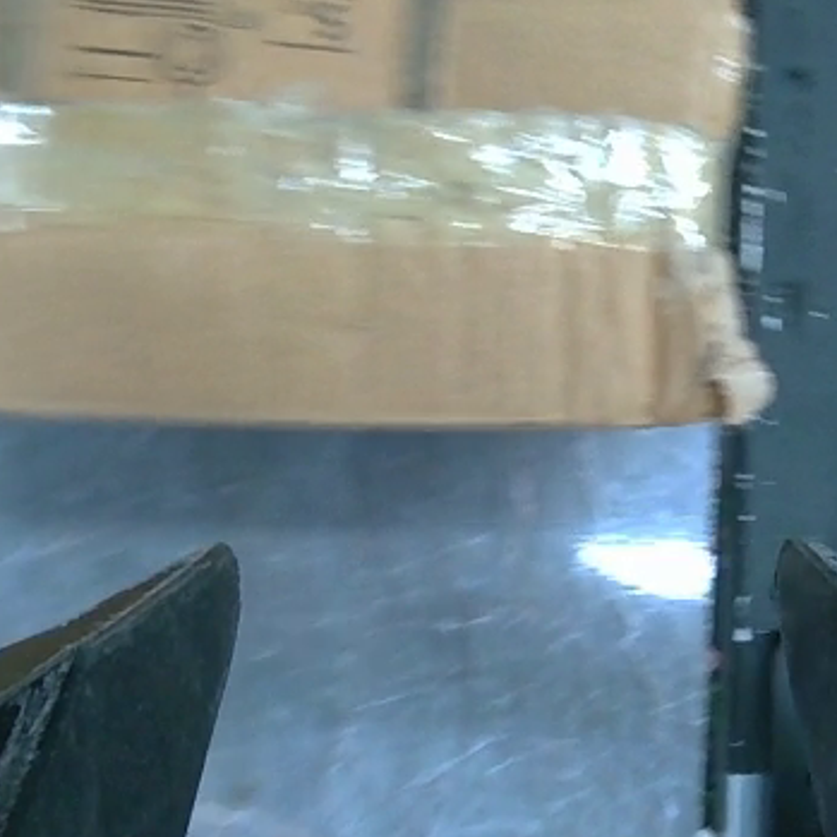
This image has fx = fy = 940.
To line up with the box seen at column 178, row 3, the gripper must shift left.
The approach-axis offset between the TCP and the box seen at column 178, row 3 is 114 mm.
